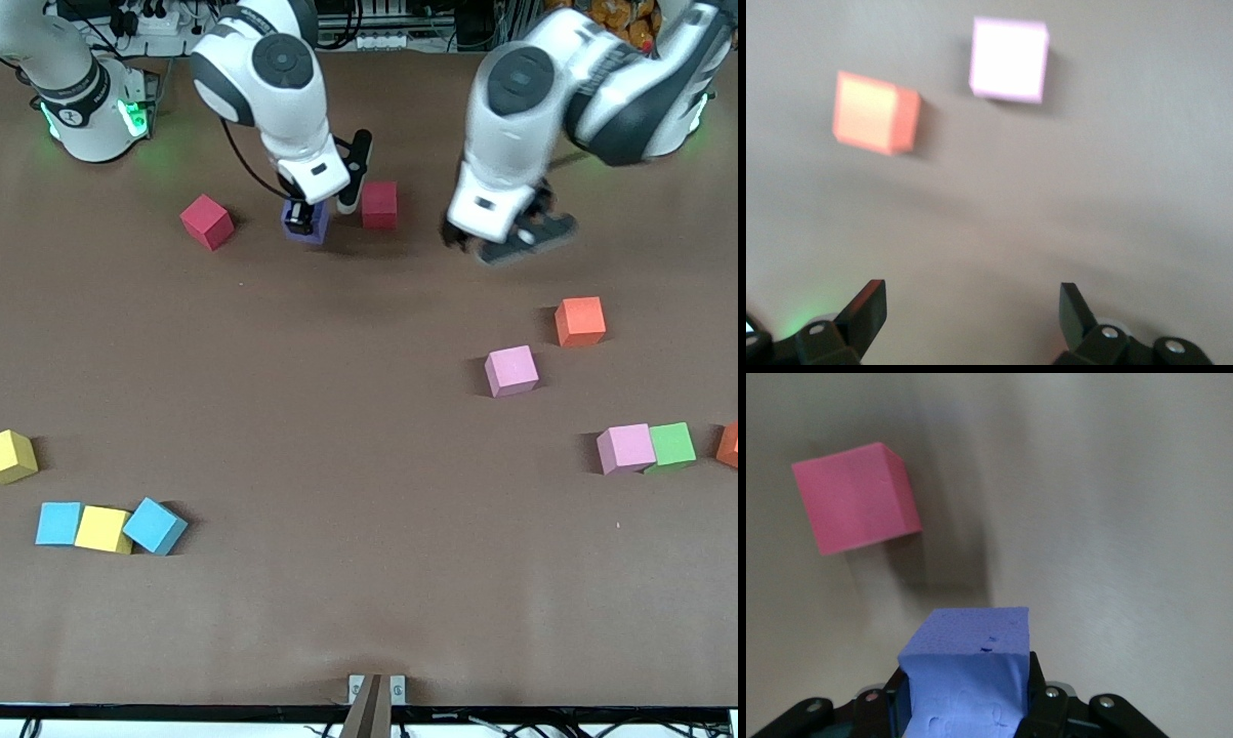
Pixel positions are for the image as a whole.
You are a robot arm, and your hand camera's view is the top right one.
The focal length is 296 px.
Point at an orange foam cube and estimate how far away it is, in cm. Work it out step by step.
Pixel: (876, 113)
Opposite edges: (834, 106), (917, 125)
Size in the image = √((917 - 834)² + (125 - 106)²) = 85 px
Physical size ≈ 8.6 cm
Distance from the camera = focal length · physical size / size in the image = 296 · 8.6 / 85 = 29.9 cm
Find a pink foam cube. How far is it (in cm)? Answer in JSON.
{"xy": [1010, 60], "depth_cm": 26.1}
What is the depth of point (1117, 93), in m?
0.311
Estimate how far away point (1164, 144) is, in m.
0.317
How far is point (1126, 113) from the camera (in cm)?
31.4
